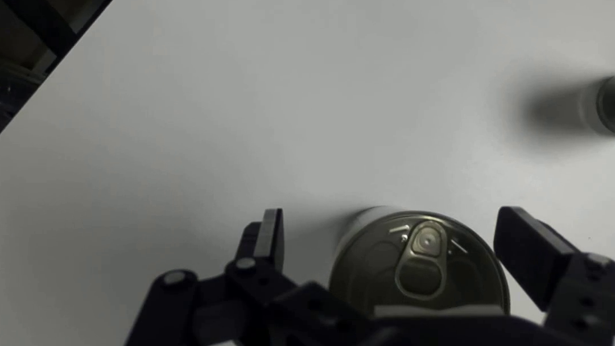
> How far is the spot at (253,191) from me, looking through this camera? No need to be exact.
0.28 metres
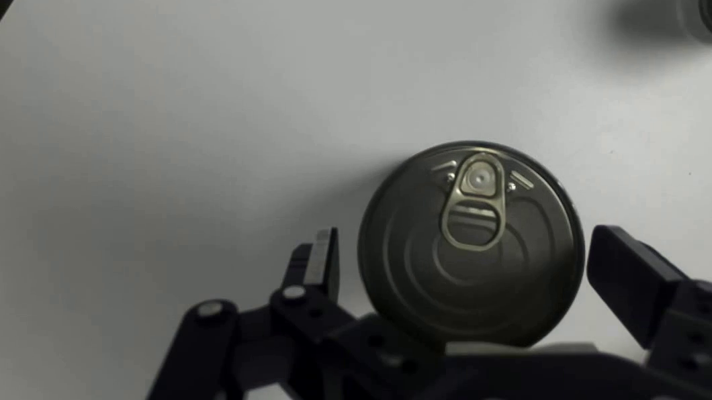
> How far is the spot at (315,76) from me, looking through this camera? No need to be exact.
0.26 metres
